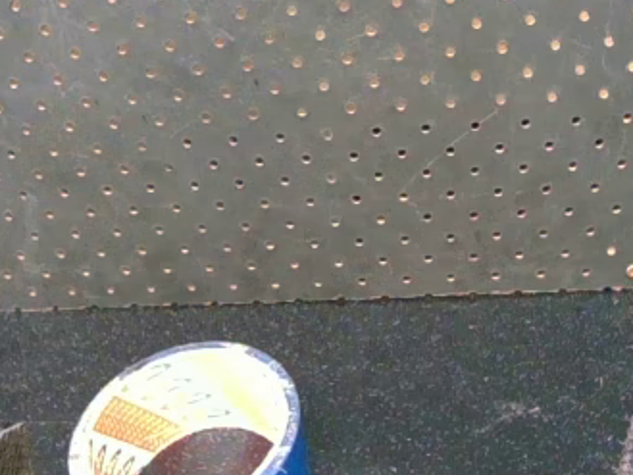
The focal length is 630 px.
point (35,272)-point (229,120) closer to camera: point (229,120)
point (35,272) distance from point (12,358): 5.6 cm
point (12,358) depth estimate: 36.7 cm
